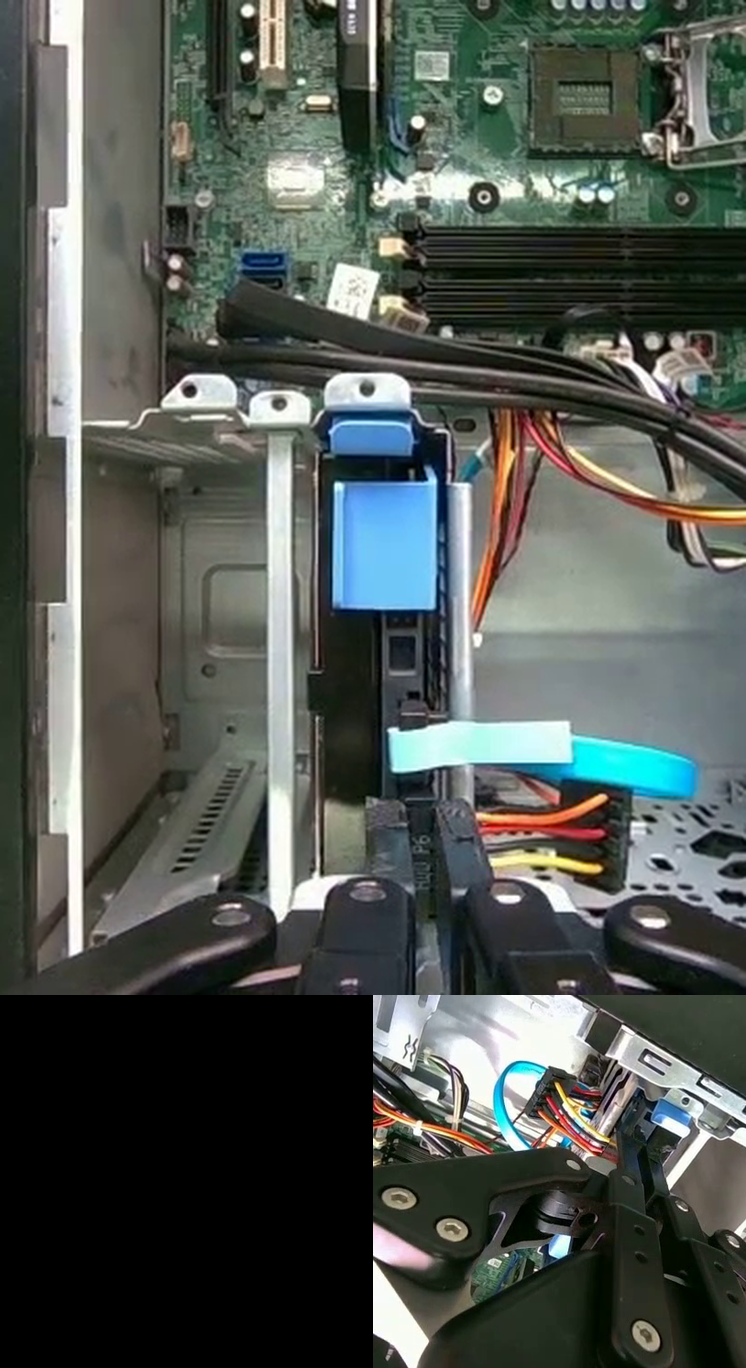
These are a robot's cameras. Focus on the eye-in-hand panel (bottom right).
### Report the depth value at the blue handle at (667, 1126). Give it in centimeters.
15.3 cm

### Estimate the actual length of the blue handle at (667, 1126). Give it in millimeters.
17 mm

